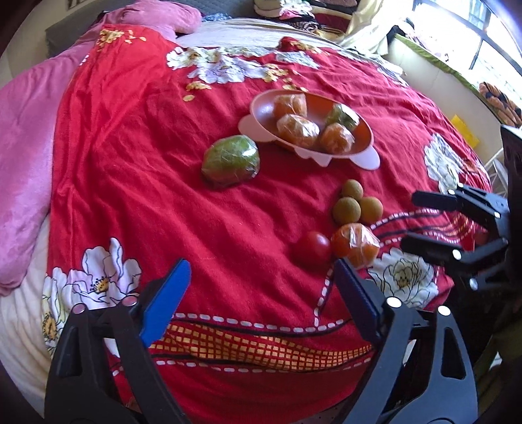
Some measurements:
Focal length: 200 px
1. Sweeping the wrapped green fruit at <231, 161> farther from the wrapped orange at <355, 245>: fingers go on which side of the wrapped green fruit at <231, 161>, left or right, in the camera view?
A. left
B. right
B.
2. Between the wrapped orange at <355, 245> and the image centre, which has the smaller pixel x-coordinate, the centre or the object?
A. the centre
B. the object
A.
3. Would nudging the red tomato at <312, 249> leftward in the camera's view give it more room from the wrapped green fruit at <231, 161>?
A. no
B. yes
A.
